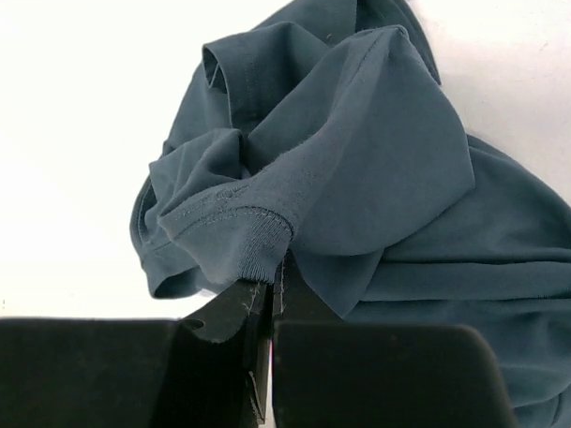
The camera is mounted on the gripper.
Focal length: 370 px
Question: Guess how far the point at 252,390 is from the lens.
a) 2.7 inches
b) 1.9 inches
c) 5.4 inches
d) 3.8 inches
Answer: a

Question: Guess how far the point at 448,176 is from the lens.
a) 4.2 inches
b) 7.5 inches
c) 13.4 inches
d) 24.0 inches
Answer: b

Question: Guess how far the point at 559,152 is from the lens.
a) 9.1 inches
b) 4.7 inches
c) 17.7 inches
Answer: a

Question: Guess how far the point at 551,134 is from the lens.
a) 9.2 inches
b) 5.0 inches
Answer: a

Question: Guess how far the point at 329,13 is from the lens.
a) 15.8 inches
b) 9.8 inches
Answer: b

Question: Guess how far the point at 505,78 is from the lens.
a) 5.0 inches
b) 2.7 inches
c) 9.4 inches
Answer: c

